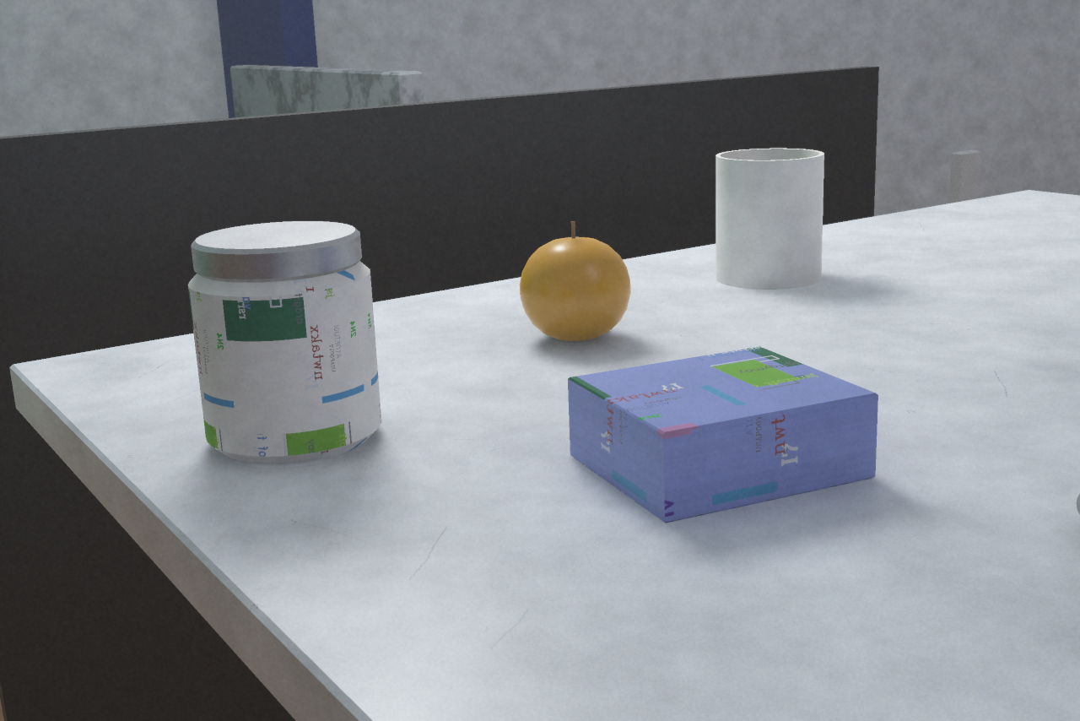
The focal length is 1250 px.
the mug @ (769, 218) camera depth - 861 millimeters.
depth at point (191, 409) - 654 millimeters.
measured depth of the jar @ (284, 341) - 548 millimeters.
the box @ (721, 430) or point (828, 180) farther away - Point (828, 180).
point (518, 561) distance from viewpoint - 458 millimeters.
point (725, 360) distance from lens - 570 millimeters.
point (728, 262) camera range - 887 millimeters.
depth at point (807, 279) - 880 millimeters.
